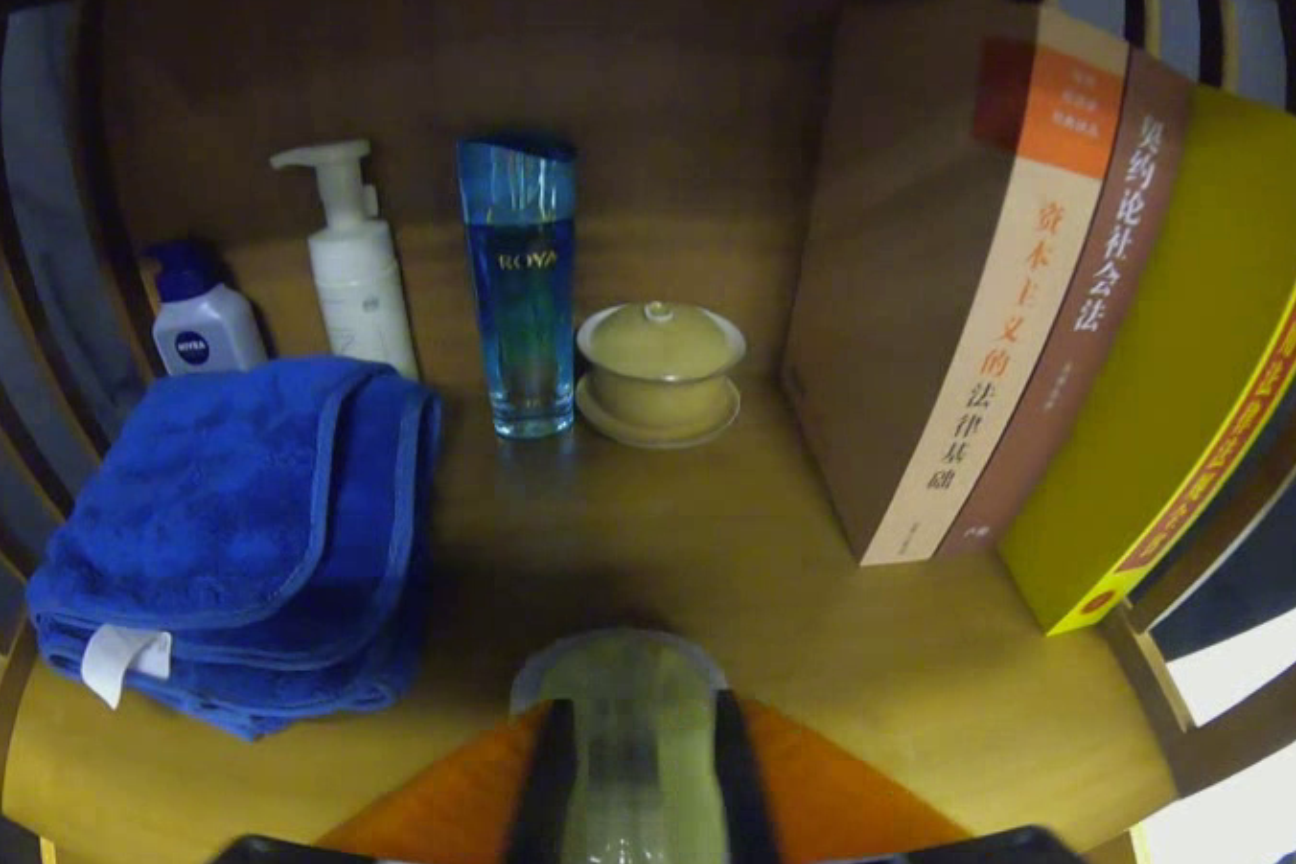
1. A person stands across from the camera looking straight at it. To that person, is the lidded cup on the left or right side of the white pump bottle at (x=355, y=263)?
Left
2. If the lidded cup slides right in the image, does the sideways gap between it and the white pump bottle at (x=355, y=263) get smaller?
No
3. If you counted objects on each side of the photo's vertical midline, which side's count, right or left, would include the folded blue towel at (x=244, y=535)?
Left
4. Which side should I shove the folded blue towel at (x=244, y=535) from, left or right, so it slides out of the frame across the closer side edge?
Right
